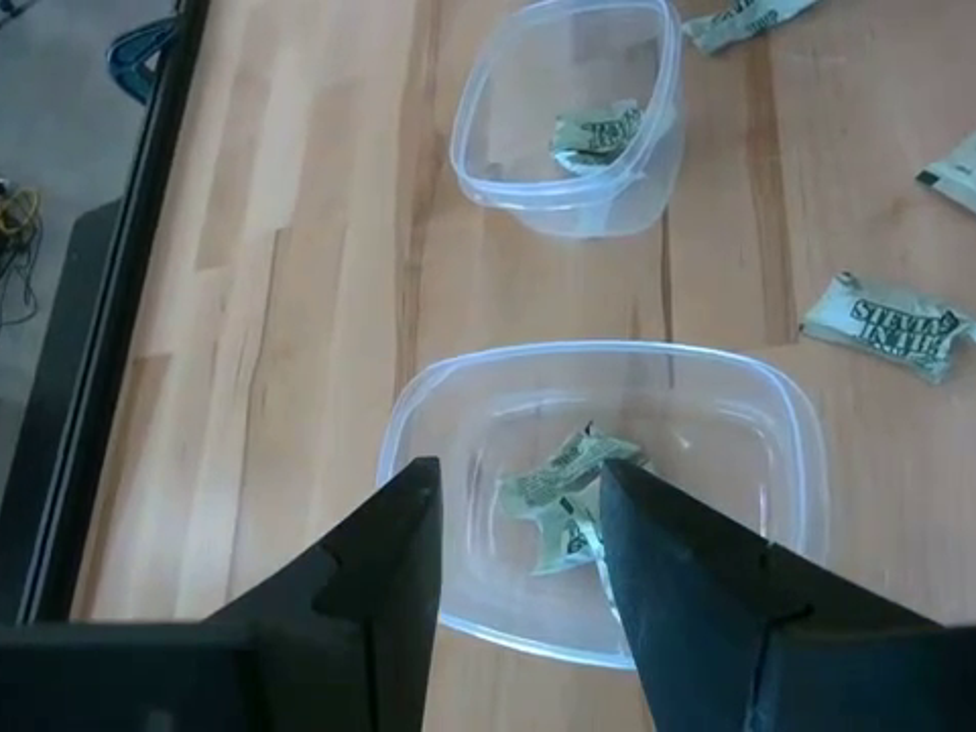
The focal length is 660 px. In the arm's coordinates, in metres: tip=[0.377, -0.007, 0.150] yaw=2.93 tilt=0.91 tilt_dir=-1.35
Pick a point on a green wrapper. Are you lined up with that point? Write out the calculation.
Green wrapper: at (564, 495)
Going straight down, the gripper lands at: (693, 589)
Gap right in the picture ≈ -0.038 m
Gap up in the picture ≈ 0.033 m
Picture right, in the arm's axes = (cos(yaw), sin(yaw)) = (cos(2.93), sin(2.93)) = (-0.978, 0.210)
Picture up, in the arm's axes = (-sin(yaw), cos(yaw)) = (-0.210, -0.978)
Move = gap right × picture right + gap up × picture up = -0.038 × (-0.978, 0.210) + 0.033 × (-0.210, -0.978) = (0.030, -0.040) m
New position = tip + move = (0.377, -0.007) + (0.030, -0.040) = (0.407, -0.047) m
Length of the move = √(0.030² + (-0.040)²) = 0.050 m
Lined up (within 0.02 m)? 0.050 ≥ 0.02, so no
